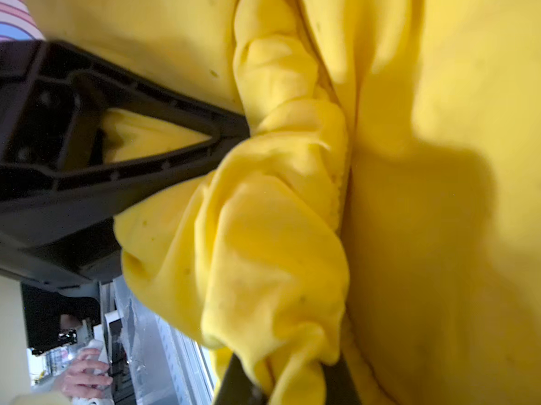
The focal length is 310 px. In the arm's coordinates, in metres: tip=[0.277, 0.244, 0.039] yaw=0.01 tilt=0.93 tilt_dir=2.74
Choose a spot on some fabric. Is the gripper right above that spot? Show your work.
Fabric: pixel (490, 52)
Where the gripper would land: (354, 310)
Offset right in the picture: about 0.045 m
Offset up in the picture: about 0.074 m
Picture right, in the arm's axes = (cos(yaw), sin(yaw)) = (cos(0.01), sin(0.01)) = (1.000, 0.010)
Picture up, in the arm's axes = (-sin(yaw), cos(yaw)) = (-0.010, 1.000)
Move = offset right * picture right + offset up * picture up = 0.045 * (1.000, 0.010) + 0.074 * (-0.010, 1.000) = (0.044, 0.074) m
Target = tip + move = (0.277, 0.244) + (0.044, 0.074) = (0.321, 0.318) m
Length of the move = sqrt(0.044^2 + 0.074^2) = 0.086 m
Lined up (within 0.02 m)? 0.086 >= 0.02, so no
